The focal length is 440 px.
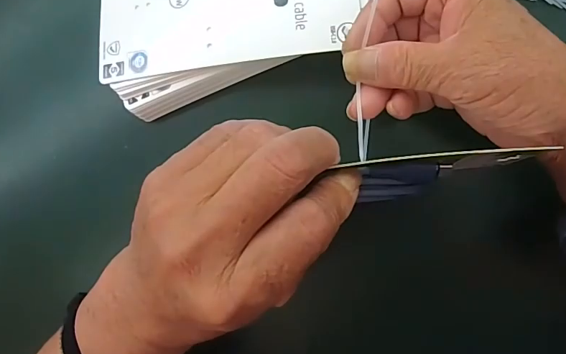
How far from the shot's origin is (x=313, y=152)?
0.17 meters

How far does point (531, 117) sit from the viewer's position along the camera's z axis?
17.8 cm

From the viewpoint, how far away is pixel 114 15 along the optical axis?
280 millimetres

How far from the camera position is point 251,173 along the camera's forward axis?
157 mm

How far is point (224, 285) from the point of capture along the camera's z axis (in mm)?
153

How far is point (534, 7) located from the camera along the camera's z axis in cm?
25.4

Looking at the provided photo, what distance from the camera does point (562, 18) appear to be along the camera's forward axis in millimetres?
252

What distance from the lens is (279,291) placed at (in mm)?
159
